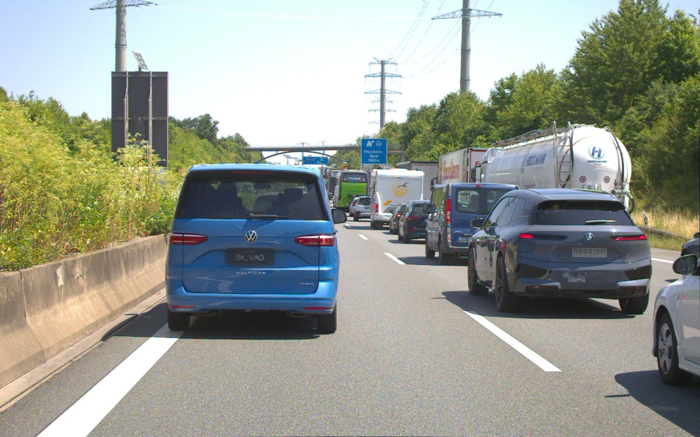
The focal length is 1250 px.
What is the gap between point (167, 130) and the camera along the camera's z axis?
2778 centimetres

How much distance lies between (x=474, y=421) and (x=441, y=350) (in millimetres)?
4109

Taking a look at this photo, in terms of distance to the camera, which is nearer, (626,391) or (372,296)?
(626,391)

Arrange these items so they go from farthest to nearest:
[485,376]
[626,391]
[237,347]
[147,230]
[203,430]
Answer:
[147,230], [237,347], [485,376], [626,391], [203,430]

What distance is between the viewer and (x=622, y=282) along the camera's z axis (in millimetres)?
15884

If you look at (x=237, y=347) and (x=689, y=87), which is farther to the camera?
(x=689, y=87)

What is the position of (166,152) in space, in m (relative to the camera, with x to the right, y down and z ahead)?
(-4.04, -1.37, 27.78)

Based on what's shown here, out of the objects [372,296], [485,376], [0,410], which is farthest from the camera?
[372,296]

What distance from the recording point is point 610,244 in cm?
1585

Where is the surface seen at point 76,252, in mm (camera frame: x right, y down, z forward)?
(-3111, 433, 14344)

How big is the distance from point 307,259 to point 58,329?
2639mm

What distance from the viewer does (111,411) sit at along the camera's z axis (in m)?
8.80

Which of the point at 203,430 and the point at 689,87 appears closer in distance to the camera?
the point at 203,430

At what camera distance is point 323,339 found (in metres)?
13.2

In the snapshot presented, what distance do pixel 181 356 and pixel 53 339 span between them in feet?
4.24

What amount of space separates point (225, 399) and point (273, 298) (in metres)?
3.81

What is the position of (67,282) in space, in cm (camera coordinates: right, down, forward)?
(-295, 71, 1318)

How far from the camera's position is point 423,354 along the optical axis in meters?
12.3

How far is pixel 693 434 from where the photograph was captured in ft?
27.1

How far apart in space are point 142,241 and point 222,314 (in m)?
5.86

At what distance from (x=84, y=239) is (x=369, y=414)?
21.5 ft

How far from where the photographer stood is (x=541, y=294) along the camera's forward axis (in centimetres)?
1609

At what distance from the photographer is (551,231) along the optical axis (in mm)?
16040
